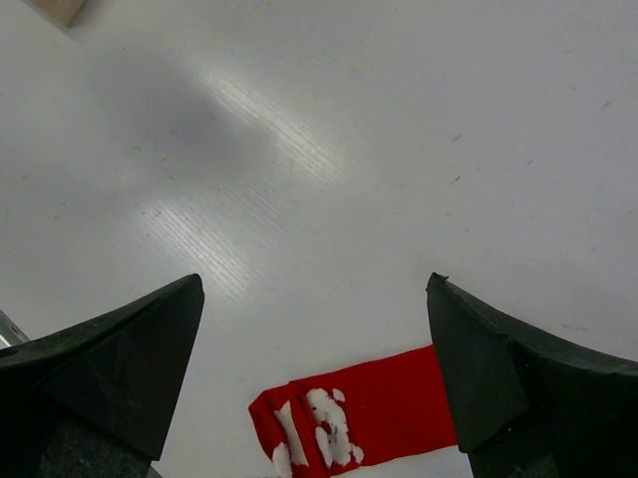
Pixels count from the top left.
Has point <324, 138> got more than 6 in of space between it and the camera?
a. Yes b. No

a

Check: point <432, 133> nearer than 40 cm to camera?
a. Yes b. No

a

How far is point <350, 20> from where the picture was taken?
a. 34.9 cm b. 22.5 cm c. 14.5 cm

a

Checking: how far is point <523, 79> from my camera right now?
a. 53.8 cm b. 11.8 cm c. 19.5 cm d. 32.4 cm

d

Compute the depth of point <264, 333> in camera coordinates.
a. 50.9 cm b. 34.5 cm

b

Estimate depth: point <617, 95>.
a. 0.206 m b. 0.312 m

b

